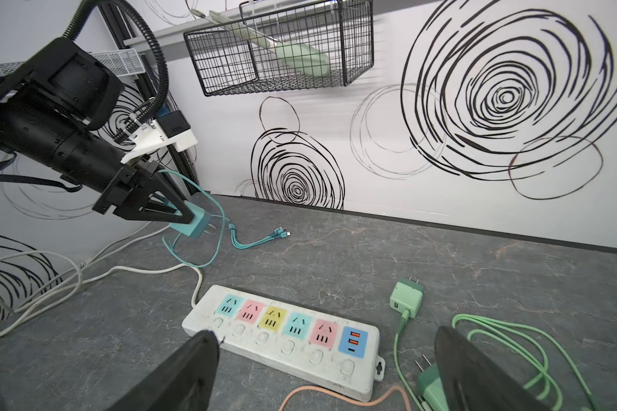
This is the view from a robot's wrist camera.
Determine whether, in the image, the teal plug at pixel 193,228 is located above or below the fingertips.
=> The teal plug at pixel 193,228 appears above the fingertips in the image.
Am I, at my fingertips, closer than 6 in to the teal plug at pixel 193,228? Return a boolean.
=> false
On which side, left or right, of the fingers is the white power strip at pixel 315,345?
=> It's left for the white power strip at pixel 315,345.
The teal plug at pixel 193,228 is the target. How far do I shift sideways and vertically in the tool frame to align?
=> The in-plane displacement from the gripper axis to the teal plug at pixel 193,228 amounts to 0.210 m left and 0.103 m down.
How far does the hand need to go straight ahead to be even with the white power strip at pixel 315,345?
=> 0.141 m forward.
